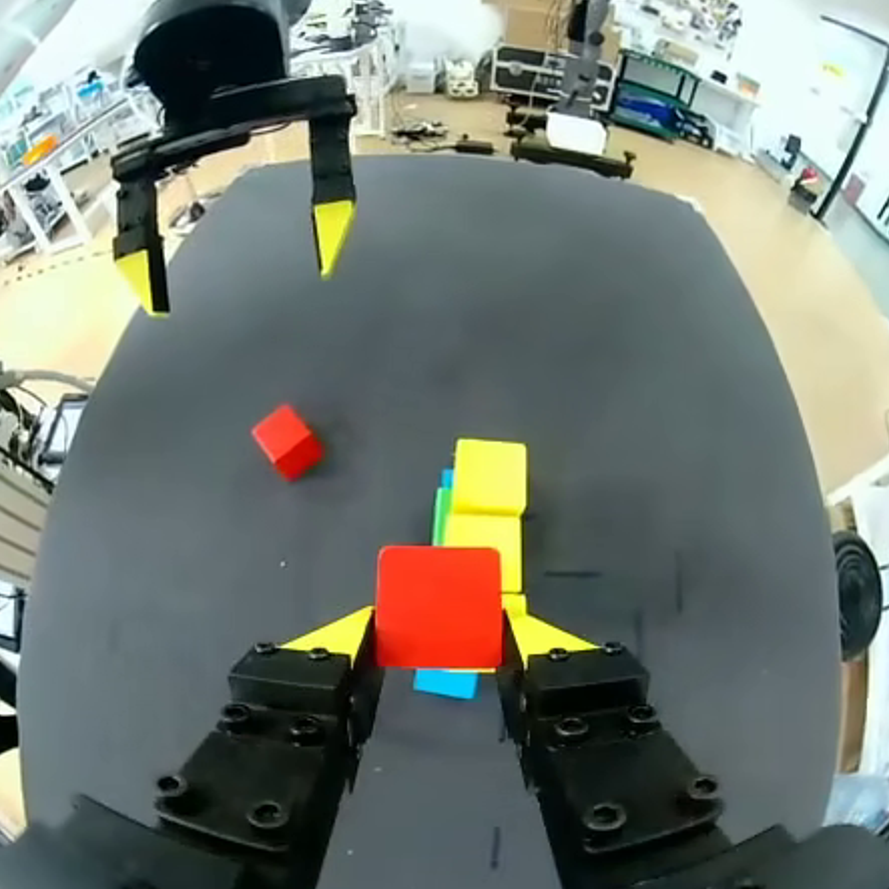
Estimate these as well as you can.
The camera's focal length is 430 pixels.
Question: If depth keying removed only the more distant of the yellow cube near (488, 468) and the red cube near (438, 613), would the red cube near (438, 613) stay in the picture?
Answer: yes

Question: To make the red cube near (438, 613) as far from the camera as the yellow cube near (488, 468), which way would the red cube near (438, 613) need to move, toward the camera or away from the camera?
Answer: away from the camera

